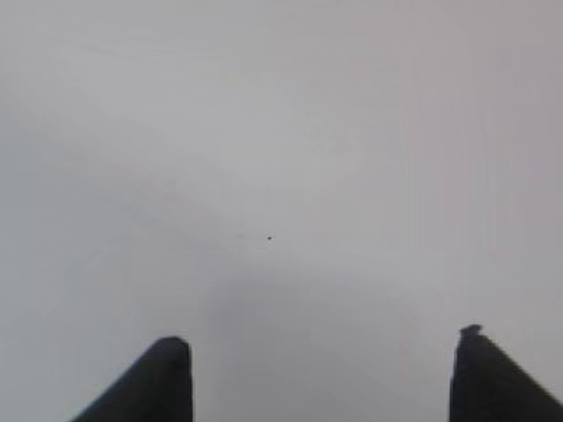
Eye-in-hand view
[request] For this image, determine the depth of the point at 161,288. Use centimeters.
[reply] 29.4 centimeters.
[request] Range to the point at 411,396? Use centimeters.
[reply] 31.8 centimeters.
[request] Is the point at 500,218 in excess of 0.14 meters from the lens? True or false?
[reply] True.
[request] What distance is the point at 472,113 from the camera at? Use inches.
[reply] 12.3 inches.
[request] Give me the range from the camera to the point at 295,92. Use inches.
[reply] 11.7 inches.
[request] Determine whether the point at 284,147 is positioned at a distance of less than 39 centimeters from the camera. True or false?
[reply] True.
